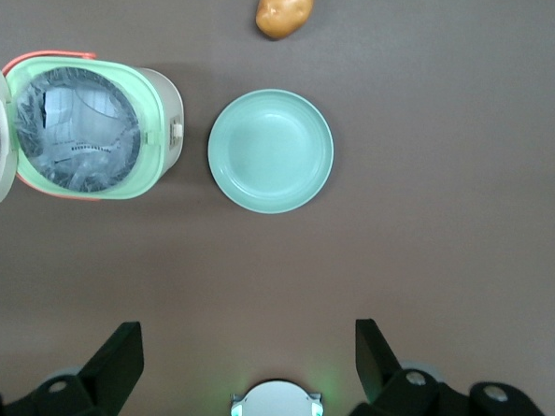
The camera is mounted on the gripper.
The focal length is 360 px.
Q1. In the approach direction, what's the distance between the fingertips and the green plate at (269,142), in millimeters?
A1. The green plate at (269,142): 441 millimeters.

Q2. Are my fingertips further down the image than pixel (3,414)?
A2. No.

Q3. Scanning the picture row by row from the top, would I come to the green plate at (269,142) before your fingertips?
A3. Yes.

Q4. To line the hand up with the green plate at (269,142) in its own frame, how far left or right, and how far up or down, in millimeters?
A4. The gripper should go 2 millimeters to the left and 78 millimeters up.

